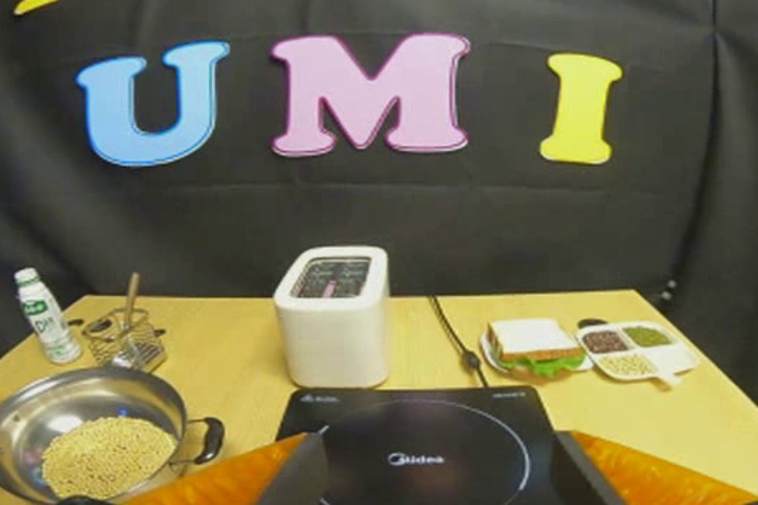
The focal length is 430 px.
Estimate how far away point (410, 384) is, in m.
0.550
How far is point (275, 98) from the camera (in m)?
0.652
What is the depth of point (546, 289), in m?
0.941
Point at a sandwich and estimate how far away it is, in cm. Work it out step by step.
Pixel: (539, 350)
Opposite edges: (492, 347), (582, 347)
Size in pixels = 582 − 492 = 90 px
Actual size ≈ 11.8 cm
Distance from the camera = focal length × actual size / size in pixels = 430 × 11.8 / 90 = 56.4 cm
